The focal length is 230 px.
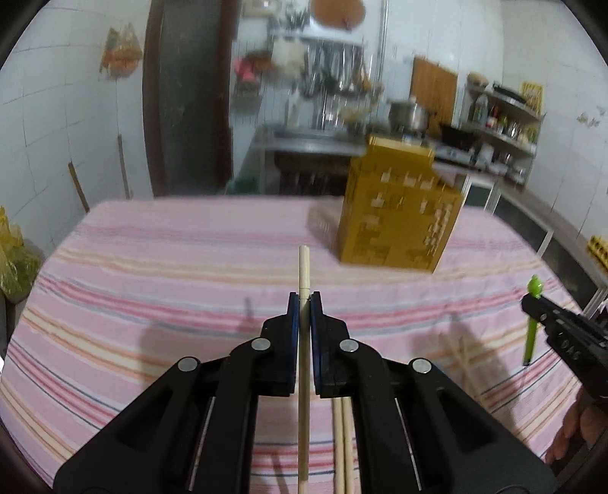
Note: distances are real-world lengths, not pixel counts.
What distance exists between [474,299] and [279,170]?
3.317ft

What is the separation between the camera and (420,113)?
102.9cm

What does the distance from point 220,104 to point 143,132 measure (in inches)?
23.70

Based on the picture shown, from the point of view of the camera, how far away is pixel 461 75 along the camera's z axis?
3.926 feet

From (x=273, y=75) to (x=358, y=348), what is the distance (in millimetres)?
1539

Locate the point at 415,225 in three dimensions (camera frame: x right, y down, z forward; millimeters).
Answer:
(145, -22, 281)

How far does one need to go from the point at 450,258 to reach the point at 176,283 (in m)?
0.415

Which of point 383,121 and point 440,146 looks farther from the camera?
point 383,121

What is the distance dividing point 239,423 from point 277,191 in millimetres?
1273

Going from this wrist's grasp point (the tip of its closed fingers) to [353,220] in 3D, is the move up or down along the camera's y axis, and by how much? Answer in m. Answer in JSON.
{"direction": "up", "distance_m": 0.062}

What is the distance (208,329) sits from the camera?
0.212 metres

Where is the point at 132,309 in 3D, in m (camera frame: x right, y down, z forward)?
(-0.198, 0.077, 0.209)

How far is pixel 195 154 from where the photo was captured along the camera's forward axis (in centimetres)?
142.2

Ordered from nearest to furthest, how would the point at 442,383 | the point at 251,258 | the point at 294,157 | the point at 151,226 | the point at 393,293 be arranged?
the point at 442,383 < the point at 393,293 < the point at 251,258 < the point at 151,226 < the point at 294,157

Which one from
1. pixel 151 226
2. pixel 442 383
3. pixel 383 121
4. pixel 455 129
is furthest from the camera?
pixel 383 121

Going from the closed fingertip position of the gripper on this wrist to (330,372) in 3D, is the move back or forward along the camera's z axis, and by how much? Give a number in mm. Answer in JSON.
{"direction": "back", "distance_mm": 65}

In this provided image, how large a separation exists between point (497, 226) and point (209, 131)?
5.234 feet

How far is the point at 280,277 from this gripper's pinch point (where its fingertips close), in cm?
15.8

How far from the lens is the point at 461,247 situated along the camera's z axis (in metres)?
0.373

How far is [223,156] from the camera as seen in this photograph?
57.65 inches

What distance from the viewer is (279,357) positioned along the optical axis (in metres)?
0.072

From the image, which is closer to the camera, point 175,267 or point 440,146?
point 175,267

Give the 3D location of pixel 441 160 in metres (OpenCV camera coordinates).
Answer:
(0.764, -0.454, 1.089)

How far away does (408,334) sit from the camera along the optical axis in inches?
8.85

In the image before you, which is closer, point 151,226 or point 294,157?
point 151,226

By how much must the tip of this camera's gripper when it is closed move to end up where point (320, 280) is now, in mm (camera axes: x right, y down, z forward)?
(20, 13, 157)

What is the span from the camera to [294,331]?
86 millimetres
